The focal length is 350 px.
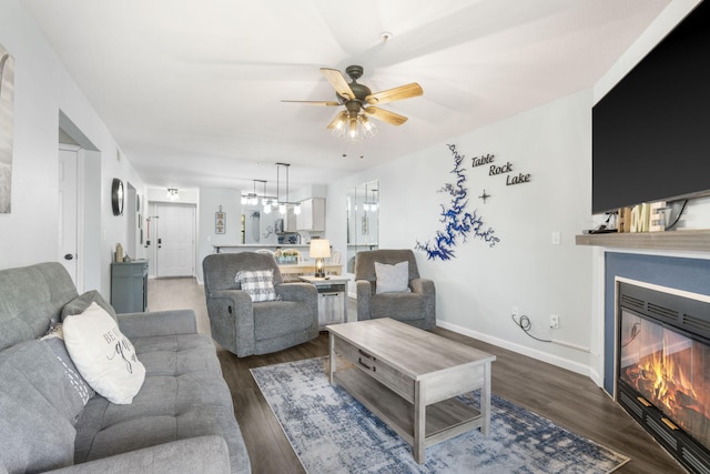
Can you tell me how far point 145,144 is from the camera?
455cm

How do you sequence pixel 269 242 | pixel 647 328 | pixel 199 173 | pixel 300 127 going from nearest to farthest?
pixel 647 328, pixel 300 127, pixel 199 173, pixel 269 242

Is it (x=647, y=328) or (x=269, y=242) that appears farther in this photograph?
(x=269, y=242)

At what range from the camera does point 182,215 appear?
31.5ft

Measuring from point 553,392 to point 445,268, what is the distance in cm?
201

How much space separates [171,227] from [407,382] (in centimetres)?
936

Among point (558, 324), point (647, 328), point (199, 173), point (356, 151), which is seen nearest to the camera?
point (647, 328)

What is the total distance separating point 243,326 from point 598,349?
2.98 m

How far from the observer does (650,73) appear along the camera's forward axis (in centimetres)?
188

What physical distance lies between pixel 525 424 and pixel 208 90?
11.0ft

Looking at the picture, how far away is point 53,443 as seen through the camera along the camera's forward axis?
0.94m

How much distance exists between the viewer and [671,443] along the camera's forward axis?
181cm

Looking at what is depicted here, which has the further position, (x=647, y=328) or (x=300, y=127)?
(x=300, y=127)

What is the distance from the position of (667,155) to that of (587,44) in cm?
98

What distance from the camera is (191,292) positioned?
7023mm

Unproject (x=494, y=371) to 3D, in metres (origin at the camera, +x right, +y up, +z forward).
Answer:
(1.19, -1.15, 2.97)

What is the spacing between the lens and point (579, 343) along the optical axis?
299 cm

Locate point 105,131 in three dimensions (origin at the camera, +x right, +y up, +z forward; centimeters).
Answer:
(-274, 116, 383)

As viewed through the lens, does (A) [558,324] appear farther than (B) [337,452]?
Yes

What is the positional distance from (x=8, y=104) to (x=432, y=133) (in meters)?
3.59

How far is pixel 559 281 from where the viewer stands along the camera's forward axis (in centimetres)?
315

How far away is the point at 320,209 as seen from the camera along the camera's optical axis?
7.76 m

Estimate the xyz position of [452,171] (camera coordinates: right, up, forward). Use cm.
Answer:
(121, 81, 432)
